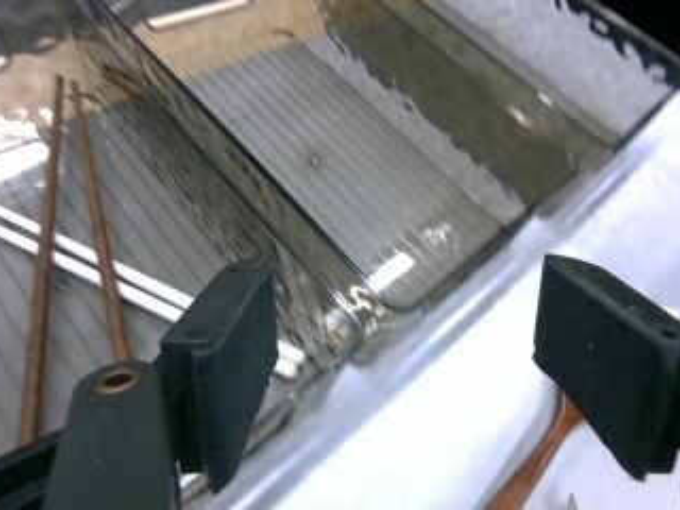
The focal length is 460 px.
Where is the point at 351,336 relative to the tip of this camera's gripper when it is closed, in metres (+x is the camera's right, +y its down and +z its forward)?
(-0.012, 0.024, 0.065)

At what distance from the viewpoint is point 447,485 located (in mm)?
224

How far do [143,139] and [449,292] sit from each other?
213 millimetres

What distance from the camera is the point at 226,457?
0.247 ft

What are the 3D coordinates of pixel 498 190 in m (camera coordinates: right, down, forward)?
(0.107, -0.044, 0.304)

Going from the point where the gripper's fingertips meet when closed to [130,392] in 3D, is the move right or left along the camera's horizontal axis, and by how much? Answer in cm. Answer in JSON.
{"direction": "left", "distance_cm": 4.5}

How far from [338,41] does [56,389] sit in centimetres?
31.9

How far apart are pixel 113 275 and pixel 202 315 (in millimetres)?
191

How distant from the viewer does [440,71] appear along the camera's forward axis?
11.91 inches

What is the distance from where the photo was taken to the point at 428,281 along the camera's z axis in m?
0.282

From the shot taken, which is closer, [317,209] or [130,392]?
[130,392]

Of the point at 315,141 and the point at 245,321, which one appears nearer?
the point at 245,321

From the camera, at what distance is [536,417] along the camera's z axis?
0.250m

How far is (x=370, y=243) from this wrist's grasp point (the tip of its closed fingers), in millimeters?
177

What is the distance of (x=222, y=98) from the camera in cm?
33.2

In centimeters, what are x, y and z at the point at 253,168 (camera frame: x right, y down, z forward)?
(-3.8, -3.9, 21.1)

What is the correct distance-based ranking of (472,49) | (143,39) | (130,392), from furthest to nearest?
1. (143,39)
2. (472,49)
3. (130,392)

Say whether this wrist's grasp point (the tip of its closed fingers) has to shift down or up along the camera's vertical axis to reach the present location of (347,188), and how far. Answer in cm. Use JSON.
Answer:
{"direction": "up", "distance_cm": 5.2}

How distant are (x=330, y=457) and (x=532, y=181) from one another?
0.645 ft

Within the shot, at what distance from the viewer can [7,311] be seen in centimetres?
23.1

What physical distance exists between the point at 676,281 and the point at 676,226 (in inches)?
2.25

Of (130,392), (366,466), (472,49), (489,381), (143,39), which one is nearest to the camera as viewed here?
(130,392)

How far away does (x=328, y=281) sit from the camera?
21.0 cm

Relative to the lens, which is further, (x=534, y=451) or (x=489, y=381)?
(x=489, y=381)

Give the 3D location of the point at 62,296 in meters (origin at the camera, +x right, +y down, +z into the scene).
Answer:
(-0.139, 0.021, 0.239)

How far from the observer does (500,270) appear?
299mm

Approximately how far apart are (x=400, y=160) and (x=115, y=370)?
0.287 meters
